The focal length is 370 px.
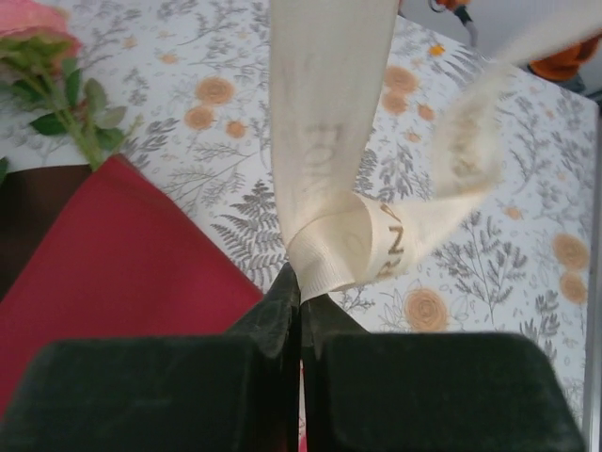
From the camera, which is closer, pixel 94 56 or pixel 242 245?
pixel 242 245

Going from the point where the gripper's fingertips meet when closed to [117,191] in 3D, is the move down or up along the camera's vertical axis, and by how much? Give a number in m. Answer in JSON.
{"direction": "up", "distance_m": 0.045}

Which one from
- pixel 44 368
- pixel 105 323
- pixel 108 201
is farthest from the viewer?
pixel 108 201

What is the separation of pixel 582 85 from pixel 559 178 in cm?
23.6

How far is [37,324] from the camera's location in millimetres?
224

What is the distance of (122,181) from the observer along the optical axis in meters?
0.283

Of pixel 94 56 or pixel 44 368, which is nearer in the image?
pixel 44 368

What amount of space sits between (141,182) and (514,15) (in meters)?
0.544

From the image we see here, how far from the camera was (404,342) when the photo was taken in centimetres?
3.3

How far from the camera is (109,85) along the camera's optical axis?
37.3cm

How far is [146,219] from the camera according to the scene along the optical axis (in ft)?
0.900

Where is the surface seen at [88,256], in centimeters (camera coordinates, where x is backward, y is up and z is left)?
(-24.7, -2.0, 14.1)

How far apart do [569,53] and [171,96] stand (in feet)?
1.787

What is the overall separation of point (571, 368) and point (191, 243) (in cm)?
34.0

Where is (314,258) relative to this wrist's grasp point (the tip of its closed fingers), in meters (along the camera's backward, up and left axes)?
(0.031, 0.009, -0.004)

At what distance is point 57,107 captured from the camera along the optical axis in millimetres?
336

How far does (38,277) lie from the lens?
23.5 cm

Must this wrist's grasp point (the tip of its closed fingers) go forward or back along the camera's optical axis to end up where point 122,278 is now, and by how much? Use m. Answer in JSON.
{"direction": "forward", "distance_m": 0.100}

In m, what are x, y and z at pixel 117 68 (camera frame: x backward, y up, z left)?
(-0.384, 0.167, 0.190)

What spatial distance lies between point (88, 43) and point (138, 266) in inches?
11.30

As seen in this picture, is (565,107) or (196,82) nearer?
(196,82)

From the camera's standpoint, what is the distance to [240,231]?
1.066 ft

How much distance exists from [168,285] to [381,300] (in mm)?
175

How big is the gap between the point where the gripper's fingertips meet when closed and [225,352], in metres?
0.115

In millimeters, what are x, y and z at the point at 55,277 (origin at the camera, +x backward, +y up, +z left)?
(-237, -33, 158)

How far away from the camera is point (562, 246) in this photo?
0.374 m

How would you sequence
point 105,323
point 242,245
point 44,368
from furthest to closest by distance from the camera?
point 242,245
point 105,323
point 44,368
